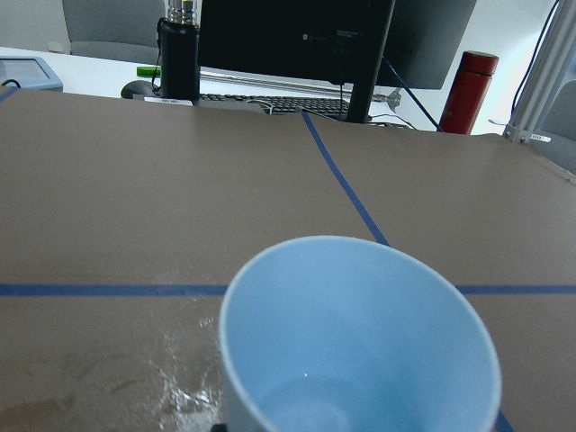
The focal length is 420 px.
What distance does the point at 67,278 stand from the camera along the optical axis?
0.878ft

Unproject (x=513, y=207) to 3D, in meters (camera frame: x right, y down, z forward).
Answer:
(0.262, -0.008, 0.483)

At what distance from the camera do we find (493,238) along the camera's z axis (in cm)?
41.2

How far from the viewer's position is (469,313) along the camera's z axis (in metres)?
0.133

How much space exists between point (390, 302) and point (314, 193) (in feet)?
0.914

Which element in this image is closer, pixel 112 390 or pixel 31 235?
pixel 112 390

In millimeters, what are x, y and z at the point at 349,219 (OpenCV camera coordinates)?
(59, 4, 397)

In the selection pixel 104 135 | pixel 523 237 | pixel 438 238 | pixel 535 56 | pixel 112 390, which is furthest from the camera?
pixel 535 56

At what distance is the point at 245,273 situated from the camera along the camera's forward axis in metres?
0.136

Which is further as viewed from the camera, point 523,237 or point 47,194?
point 523,237

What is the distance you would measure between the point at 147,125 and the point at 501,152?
538 millimetres

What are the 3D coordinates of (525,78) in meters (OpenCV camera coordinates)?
(0.398, -0.229, 0.696)

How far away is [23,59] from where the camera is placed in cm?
91.7

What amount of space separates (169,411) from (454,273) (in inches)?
9.79

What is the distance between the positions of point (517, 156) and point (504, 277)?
0.383m

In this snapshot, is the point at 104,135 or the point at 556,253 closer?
the point at 556,253

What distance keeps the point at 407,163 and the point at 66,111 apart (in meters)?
0.440

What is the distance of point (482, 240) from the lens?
1.322 ft

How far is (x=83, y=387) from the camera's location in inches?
8.07

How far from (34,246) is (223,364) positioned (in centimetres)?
24.5

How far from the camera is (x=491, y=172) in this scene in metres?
0.574

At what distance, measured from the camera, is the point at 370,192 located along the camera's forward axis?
45.6 centimetres

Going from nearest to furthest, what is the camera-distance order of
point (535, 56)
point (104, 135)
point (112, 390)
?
point (112, 390), point (104, 135), point (535, 56)
